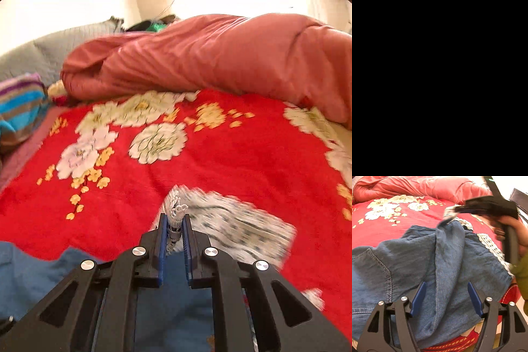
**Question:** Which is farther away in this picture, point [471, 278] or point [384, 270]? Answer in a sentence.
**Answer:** Point [471, 278] is the more distant one.

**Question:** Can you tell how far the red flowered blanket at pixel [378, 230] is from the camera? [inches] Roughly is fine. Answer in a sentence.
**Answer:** The camera is 7 inches from the red flowered blanket at pixel [378, 230].

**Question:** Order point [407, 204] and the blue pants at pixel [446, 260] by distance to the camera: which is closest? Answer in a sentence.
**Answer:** I'd say the blue pants at pixel [446, 260].

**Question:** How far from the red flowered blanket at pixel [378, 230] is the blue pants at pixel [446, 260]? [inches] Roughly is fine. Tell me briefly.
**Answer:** About 8 inches, straight-line.

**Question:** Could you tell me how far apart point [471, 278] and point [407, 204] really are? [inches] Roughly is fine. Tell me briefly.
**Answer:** approx 16 inches

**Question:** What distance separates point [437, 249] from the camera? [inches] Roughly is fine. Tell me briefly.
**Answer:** About 6 inches.

